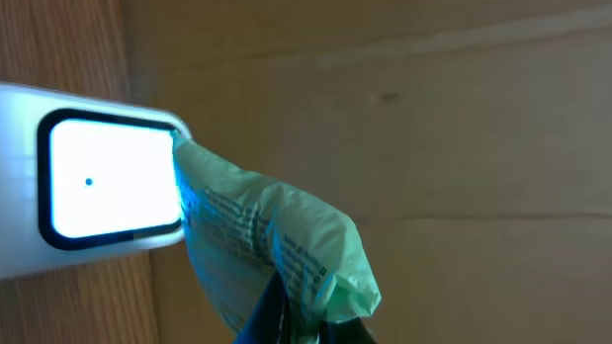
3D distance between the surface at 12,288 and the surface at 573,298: 386 mm
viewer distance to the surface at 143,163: 200 mm
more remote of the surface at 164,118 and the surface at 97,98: the surface at 97,98
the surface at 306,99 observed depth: 277 mm
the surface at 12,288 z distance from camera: 193 mm
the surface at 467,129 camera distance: 251 mm
